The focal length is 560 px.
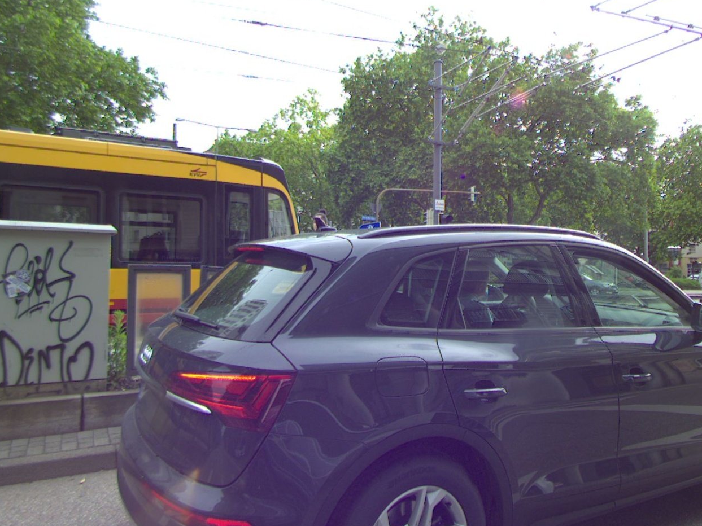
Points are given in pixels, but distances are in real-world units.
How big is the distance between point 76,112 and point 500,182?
2943 cm

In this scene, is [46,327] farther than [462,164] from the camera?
No

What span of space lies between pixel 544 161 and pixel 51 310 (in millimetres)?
35810

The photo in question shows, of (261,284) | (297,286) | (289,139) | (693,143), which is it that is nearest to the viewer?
(297,286)

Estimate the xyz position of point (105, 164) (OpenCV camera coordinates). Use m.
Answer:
(-4.18, -1.62, 9.79)

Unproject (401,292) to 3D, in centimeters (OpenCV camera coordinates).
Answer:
(23, 13, 251)

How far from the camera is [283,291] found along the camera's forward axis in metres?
1.99

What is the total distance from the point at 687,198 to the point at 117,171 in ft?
260

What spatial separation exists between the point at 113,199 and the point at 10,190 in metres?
2.90

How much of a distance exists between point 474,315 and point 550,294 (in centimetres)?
91

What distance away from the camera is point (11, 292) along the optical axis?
4160mm

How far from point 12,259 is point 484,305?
3.37 metres

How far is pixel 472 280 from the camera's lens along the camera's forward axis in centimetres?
366

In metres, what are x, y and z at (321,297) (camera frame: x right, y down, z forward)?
(-0.11, 0.13, 2.14)

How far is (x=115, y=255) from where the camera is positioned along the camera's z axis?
32.4ft

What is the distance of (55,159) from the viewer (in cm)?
946

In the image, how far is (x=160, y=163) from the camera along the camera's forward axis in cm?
1019

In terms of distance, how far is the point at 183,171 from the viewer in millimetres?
10404

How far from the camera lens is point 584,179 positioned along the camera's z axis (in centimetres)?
3601

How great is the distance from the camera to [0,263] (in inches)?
163

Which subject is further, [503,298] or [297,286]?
[503,298]

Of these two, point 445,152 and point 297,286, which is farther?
point 445,152

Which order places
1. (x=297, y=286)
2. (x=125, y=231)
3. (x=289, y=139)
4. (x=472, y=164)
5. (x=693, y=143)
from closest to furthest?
(x=297, y=286) → (x=125, y=231) → (x=472, y=164) → (x=289, y=139) → (x=693, y=143)
